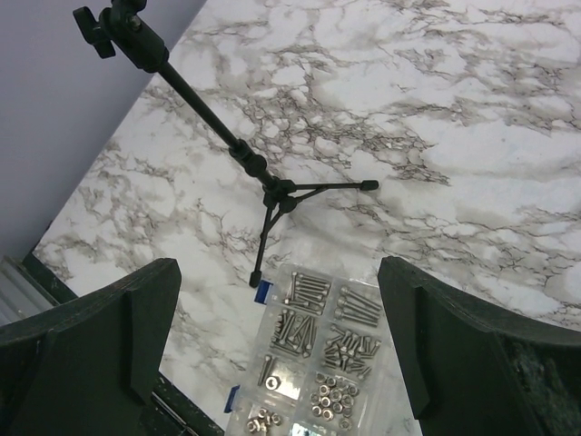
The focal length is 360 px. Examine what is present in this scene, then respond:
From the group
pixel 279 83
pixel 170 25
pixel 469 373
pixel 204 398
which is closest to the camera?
pixel 469 373

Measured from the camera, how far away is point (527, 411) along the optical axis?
6.1 centimetres

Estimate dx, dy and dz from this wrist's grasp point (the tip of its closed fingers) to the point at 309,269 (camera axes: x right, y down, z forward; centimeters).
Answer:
(2.6, 4.0, 28.4)

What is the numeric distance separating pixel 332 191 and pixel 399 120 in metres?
0.13

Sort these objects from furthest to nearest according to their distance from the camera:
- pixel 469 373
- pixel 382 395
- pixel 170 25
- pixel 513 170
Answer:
pixel 170 25 > pixel 513 170 > pixel 382 395 > pixel 469 373

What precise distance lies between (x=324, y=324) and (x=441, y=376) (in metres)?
0.32

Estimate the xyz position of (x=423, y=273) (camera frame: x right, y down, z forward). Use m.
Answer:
(0.043, 0.018, 0.118)

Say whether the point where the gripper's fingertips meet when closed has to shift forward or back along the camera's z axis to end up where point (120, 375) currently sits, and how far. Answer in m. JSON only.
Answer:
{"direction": "back", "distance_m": 0.050}

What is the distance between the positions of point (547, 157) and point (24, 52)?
71.5 centimetres

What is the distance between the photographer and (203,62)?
24.47 inches

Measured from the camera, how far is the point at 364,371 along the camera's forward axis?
37.6cm

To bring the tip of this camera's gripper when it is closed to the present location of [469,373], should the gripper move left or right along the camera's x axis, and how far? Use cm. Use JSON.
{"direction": "right", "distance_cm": 4.4}

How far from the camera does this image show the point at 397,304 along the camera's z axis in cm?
12.9

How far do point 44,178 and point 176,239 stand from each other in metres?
0.30

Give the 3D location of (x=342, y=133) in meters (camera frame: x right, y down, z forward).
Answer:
(0.068, -0.117, 0.485)

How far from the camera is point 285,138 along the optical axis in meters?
0.51

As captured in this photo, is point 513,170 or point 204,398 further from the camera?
point 204,398

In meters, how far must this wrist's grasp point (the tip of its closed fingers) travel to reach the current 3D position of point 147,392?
0.07

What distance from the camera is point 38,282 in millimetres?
584

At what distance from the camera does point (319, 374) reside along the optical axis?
387 mm

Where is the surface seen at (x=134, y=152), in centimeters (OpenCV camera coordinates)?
(-26.9, -11.5, 60.3)

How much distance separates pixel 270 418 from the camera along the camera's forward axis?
1.279ft

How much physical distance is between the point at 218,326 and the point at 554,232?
1.293ft

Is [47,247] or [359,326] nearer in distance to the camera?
[359,326]

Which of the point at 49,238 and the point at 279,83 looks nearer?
the point at 279,83

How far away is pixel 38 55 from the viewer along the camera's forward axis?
535mm

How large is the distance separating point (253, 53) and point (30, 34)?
0.33m
